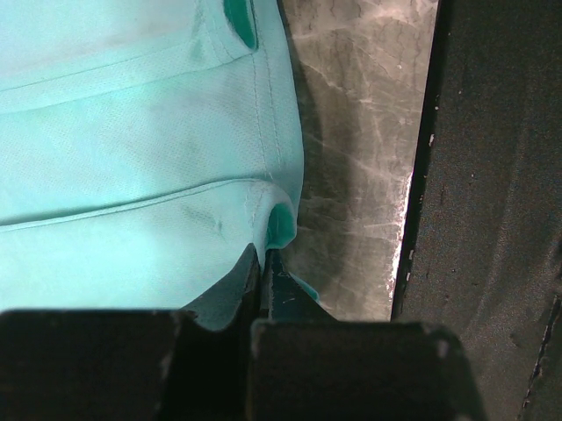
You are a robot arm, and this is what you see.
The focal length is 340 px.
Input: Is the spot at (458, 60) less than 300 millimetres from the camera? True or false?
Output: true
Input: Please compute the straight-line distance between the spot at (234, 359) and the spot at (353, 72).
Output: 132 millimetres
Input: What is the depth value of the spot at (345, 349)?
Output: 32 millimetres
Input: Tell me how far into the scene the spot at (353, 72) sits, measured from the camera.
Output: 148 millimetres
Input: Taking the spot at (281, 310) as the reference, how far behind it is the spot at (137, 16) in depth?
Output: 72 millimetres
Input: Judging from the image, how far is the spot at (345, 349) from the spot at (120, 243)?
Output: 175 millimetres
